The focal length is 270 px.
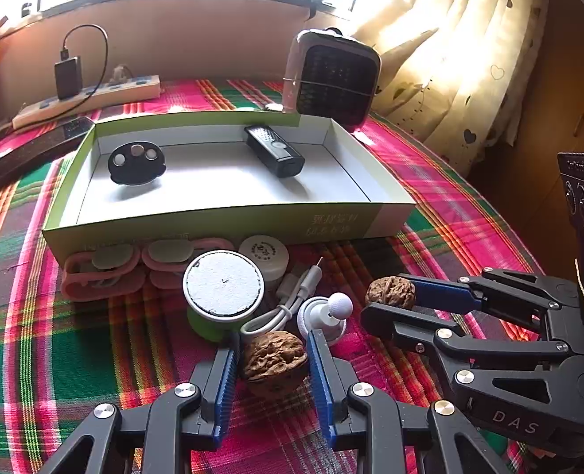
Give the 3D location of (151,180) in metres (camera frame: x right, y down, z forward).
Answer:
(-0.105, -0.046, 0.186)

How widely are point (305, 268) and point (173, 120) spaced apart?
18.2 centimetres

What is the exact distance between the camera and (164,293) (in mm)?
130

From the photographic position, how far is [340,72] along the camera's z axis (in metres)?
0.29

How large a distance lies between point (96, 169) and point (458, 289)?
284 mm

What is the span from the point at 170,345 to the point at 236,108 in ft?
1.10

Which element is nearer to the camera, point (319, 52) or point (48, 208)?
point (48, 208)

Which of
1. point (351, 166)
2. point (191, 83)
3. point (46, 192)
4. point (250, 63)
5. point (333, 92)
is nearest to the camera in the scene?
point (46, 192)

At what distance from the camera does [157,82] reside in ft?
1.09

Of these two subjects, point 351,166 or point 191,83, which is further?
point 191,83

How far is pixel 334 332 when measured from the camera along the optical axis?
12.2 centimetres

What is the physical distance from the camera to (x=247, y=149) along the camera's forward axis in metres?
0.25

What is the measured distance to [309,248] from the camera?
7.05 inches

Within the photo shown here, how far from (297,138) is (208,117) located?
0.10m

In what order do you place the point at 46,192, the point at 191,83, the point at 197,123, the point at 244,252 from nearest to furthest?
1. the point at 244,252
2. the point at 46,192
3. the point at 197,123
4. the point at 191,83

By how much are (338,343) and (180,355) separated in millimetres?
81

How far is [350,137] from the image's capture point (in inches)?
9.97

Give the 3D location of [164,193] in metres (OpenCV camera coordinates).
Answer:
(-0.093, -0.034, 0.184)

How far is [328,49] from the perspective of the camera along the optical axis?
0.873 feet

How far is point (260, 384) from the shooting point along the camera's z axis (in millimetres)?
96

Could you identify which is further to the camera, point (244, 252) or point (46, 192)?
point (46, 192)

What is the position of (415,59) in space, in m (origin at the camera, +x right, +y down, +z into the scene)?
(0.301, -0.433, 0.507)

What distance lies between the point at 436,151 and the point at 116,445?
0.98m
